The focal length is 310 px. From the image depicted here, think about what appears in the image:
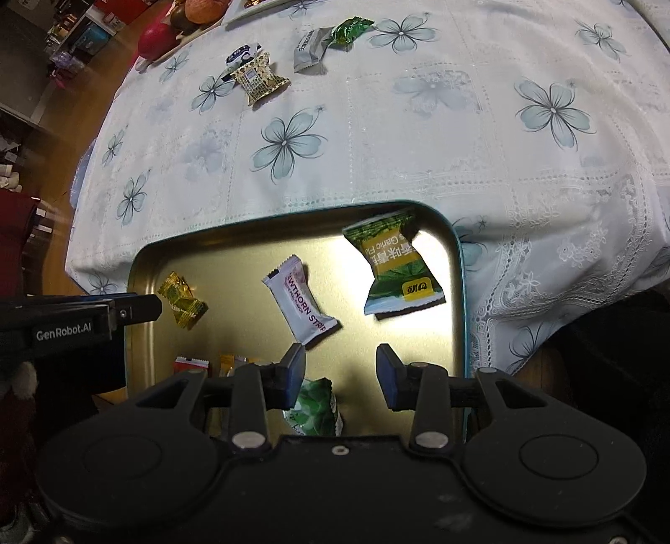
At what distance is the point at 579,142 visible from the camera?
7.42 inches

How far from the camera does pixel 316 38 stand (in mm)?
273

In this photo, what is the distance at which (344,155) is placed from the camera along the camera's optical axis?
0.833 feet

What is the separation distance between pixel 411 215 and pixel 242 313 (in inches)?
6.19

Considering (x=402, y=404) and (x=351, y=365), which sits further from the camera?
(x=351, y=365)

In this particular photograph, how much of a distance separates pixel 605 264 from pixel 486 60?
0.215 metres

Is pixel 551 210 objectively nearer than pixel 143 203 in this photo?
Yes

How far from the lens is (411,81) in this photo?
0.248 meters

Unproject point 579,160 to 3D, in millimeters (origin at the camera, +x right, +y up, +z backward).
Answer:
(192, 92, -188)

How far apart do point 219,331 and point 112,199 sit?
0.316 metres

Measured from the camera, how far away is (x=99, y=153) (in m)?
0.437

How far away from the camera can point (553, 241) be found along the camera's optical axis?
0.195 m

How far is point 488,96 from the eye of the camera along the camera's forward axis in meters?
0.221

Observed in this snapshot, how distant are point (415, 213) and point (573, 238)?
12.1 centimetres

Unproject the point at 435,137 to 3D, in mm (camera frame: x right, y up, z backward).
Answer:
(76, 112, -231)

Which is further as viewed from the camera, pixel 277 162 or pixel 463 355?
pixel 277 162

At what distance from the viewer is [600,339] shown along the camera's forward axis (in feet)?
0.571

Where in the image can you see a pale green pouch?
(317, 409)
